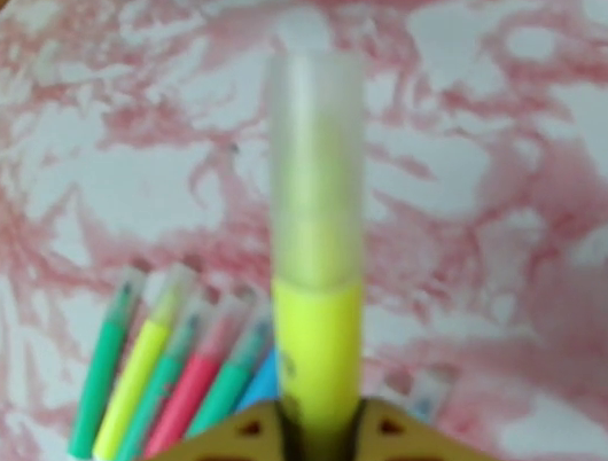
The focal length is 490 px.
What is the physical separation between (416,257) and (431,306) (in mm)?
24

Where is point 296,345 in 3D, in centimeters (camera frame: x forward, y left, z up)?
(7.4, 0.1, -1.8)

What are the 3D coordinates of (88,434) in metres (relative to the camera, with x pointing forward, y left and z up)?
(0.244, 0.129, -0.123)

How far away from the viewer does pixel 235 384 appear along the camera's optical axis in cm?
22.1

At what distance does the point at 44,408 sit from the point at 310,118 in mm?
312

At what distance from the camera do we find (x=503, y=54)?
0.755 ft

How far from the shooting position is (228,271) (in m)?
0.252

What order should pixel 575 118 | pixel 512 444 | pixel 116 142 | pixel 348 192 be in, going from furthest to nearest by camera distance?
1. pixel 116 142
2. pixel 575 118
3. pixel 512 444
4. pixel 348 192

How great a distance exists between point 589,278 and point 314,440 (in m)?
0.167

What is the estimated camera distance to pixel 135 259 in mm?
277

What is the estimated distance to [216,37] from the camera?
307 mm

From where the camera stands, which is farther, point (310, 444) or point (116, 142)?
point (116, 142)

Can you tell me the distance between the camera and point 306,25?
28.2 centimetres

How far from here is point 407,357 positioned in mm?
208

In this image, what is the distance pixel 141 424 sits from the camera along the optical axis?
232 mm

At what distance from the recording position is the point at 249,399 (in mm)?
216

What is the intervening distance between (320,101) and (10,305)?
34.9 centimetres

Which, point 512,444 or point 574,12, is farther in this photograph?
point 574,12

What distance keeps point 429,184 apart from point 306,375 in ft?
0.556

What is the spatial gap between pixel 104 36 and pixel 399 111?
0.887 ft

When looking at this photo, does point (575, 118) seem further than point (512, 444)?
Yes

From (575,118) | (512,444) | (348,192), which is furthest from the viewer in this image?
(575,118)

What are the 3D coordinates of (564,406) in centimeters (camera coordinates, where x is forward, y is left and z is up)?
(17.6, -11.3, -8.0)
